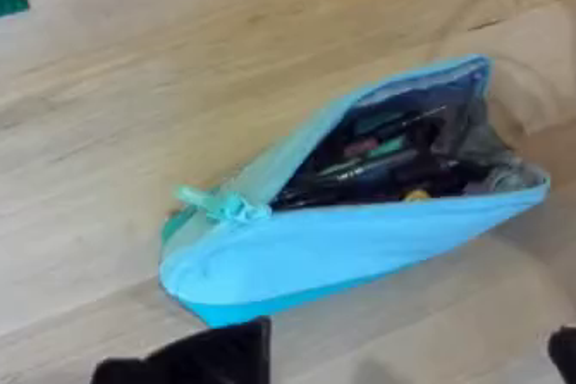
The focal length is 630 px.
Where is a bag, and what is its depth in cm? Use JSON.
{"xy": [253, 257], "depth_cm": 33.8}
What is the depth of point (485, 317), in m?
0.428
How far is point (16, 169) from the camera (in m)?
0.385
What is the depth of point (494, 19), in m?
0.478
